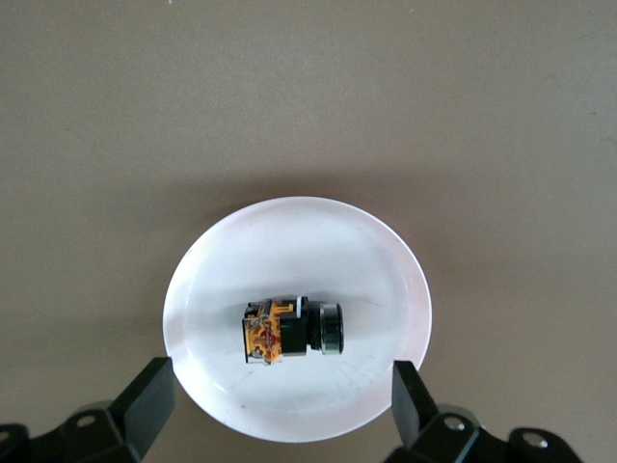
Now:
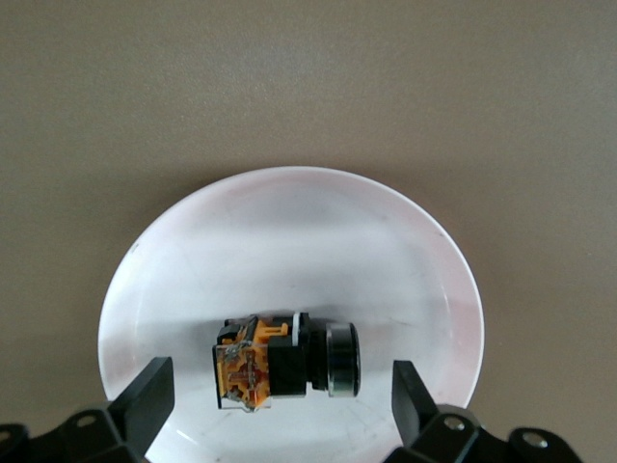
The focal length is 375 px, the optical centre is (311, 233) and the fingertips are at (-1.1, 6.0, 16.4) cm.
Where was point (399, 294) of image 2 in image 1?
[372, 283]
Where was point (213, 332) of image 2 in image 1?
[241, 310]
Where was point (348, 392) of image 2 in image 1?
[335, 350]
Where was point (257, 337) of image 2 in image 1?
[272, 312]
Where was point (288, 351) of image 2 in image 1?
[294, 322]
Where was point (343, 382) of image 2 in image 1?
[332, 343]
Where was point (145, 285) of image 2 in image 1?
[193, 278]
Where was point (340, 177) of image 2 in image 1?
[328, 202]
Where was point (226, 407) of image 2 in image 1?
[251, 362]
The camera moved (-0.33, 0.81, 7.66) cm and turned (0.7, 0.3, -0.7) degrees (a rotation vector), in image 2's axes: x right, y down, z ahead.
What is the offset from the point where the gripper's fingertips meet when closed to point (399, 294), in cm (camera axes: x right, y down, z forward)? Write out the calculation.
Match in image 1: (372, 283)
Lens distortion: small
Corrected for the turn = (372, 283) rotated by (-0.7, -0.3, 0.7) degrees = (369, 288)
Shift in x = 369 - 399 = -30 px
Pixels from centre = 369 - 311 = 58 px
Depth = (focal length · move right - pixels from centre · move ahead) / shift = (375 · (-0.33) - 58 · 7.66) / (-30) = (-123.75 - 444.28) / (-30) = -568.03 / (-30) = 18.9 cm
Right of the camera = (x - centre x) · depth / focal length = (399 - 311) · 18.9 / 375 = 4.4 cm
Down from the camera = (y - centre y) · depth / focal length = (294 - 233) · 18.9 / 375 = 3.1 cm
Offset = (right, down, depth) - fingertips = (4.4, 3.1, 18.9) - (-1.1, 6.0, 16.4) = (5.5, -2.9, 2.5) cm
Between the fingers? no
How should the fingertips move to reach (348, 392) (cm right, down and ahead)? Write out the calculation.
Match in image 1: (335, 350)
Lens distortion: small
Corrected for the turn = (335, 350) rotated by (-0.7, -0.3, 0.7) degrees = (332, 355)
Shift in y = 355 - 392 = -37 px
Pixels from centre = 355 - 233 = 122 px
Depth = (focal length · move down - pixels from centre · move ahead) / shift = (375 · 0.81 - 122 · 7.66) / (-37) = (303.75 - 934.52) / (-37) = -630.77 / (-37) = 17.0 cm
Right of the camera = (x - centre x) · depth / focal length = (348 - 311) · 17.0 / 375 = 1.7 cm
Down from the camera = (y - centre y) · depth / focal length = (392 - 233) · 17.0 / 375 = 7.2 cm
Offset = (right, down, depth) - fingertips = (1.7, 7.2, 17.0) - (-1.1, 6.0, 16.4) = (2.8, 1.2, 0.6) cm
Between the fingers? maybe
